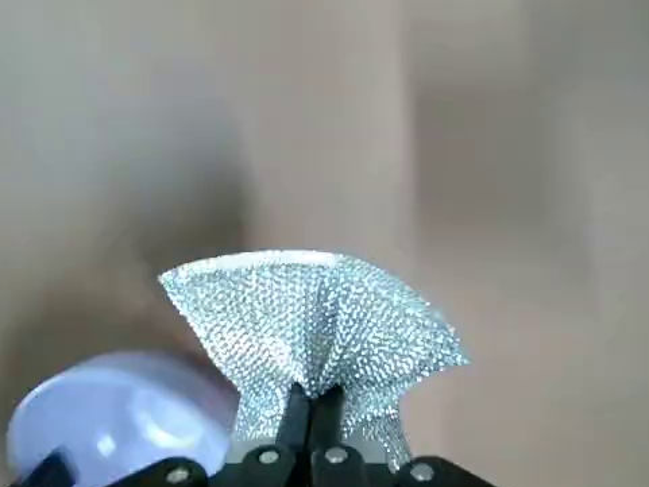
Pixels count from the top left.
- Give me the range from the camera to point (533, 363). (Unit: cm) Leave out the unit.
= 27.9
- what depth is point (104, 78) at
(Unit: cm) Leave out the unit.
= 26.1
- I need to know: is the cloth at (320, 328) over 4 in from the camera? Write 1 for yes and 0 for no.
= 1
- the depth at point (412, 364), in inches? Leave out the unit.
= 5.7
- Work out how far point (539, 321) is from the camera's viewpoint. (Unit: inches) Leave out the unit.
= 10.6
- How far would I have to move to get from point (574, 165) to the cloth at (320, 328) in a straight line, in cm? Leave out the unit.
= 15.8
